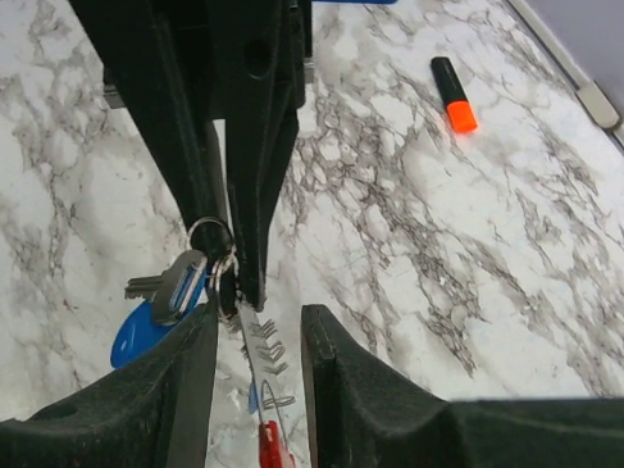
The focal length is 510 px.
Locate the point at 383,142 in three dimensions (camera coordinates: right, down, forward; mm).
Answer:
(76, -97, 548)

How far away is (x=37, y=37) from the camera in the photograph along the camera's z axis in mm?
516

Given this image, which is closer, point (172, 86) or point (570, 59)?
point (172, 86)

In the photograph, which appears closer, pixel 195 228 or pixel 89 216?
pixel 195 228

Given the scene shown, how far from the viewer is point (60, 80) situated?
19.61 inches

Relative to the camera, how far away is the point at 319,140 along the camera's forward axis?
532 millimetres

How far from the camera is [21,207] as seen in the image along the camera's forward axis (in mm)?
429

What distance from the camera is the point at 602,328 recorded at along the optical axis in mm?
502

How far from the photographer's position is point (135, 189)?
461 mm

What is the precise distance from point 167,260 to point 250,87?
329mm

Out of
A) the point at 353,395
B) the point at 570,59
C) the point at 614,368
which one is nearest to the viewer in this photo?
the point at 353,395

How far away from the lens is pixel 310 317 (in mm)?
128

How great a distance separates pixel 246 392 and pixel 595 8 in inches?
24.40

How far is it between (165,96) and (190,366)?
0.239 ft

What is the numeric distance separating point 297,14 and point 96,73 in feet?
1.406

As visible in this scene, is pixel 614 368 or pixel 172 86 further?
pixel 614 368

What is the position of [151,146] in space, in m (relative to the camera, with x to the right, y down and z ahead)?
(-0.045, -0.024, 0.139)

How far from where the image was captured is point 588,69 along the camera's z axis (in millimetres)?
673

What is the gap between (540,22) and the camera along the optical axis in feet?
2.314

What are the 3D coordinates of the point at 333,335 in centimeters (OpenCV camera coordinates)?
(0.5, 2.3, 11.2)

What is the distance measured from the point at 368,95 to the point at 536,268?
0.840 ft

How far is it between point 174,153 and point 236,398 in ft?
0.985

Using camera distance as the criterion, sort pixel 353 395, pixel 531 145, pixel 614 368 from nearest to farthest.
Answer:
pixel 353 395, pixel 614 368, pixel 531 145
